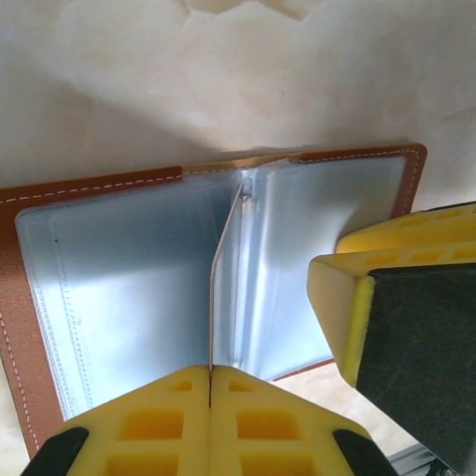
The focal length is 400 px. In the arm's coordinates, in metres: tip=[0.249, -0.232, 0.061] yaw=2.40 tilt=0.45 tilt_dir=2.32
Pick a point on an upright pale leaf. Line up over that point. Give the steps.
Upright pale leaf: pixel (229, 259)
Spot straight below the gripper: (150, 286)
Gap right in the image ≈ 0.029 m
Gap up in the image ≈ 0.004 m
Image right, in the arm's axes = (cos(yaw), sin(yaw)) = (cos(2.40), sin(2.40)) = (-0.737, 0.675)
Image up, in the arm's axes = (-sin(yaw), cos(yaw)) = (-0.675, -0.737)
Move = gap right × image right + gap up × image up = 0.029 × (-0.737, 0.675) + 0.004 × (-0.675, -0.737) = (-0.024, 0.017) m
Goal = tip + move = (0.249, -0.232) + (-0.024, 0.017) = (0.225, -0.215) m
Distance to move = √((-0.024)² + 0.017²) = 0.029 m
Lined up to begin with (within 0.02 m)? 0.029 ≥ 0.02, so no
